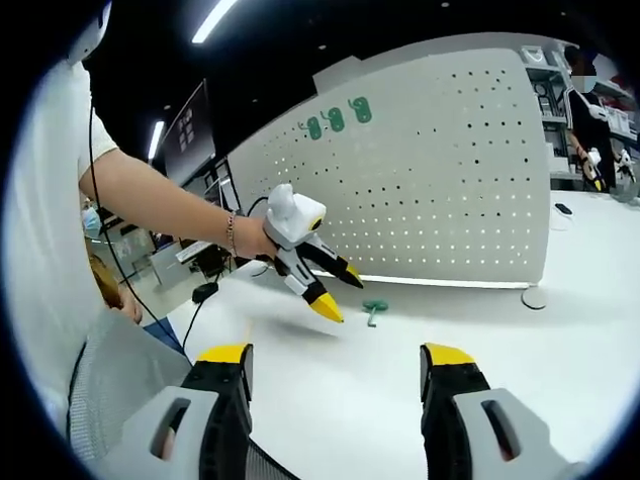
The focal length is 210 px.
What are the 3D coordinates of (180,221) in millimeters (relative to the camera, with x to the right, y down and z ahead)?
(-205, -28, 265)

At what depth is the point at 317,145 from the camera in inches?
14.63

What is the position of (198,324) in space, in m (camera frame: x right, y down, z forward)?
(-0.297, 0.202, 0.429)

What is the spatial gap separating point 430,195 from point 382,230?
0.108 m

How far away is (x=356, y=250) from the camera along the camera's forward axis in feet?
1.369

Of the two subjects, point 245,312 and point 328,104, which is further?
point 245,312

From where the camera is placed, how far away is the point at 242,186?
22.75 inches

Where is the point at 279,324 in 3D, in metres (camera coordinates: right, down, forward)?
(-0.076, 0.155, 0.366)

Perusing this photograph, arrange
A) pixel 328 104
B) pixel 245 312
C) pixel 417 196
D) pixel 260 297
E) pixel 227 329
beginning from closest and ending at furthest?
pixel 417 196 → pixel 328 104 → pixel 227 329 → pixel 245 312 → pixel 260 297

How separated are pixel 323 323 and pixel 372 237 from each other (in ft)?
0.579

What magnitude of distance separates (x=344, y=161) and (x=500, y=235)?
286mm

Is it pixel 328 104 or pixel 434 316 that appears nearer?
pixel 434 316

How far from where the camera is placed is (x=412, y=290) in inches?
13.68

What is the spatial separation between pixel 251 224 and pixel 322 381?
23.9 centimetres

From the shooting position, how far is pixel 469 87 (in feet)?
0.585

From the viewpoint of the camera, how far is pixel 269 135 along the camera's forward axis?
1.432 feet

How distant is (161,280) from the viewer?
3267 millimetres

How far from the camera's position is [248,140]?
1.596ft

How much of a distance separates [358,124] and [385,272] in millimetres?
273

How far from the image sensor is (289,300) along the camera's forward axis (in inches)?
17.36

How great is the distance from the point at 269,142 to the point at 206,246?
57.1 cm

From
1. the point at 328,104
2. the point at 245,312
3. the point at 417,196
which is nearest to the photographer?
the point at 417,196

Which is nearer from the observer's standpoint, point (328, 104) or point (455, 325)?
point (455, 325)
